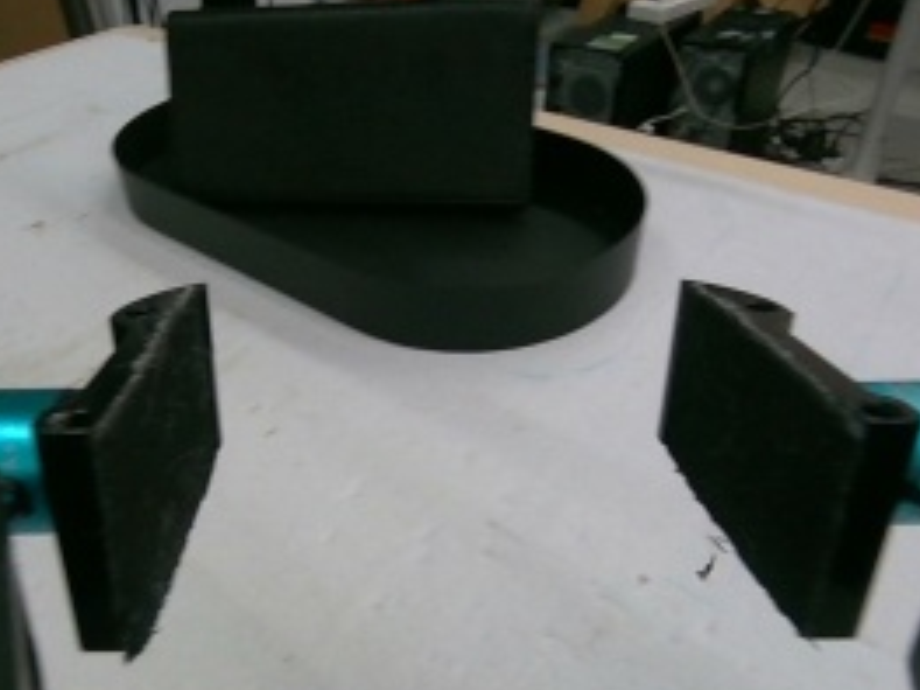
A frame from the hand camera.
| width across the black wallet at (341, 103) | 9.1 centimeters |
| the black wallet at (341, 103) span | 17.9 centimeters |
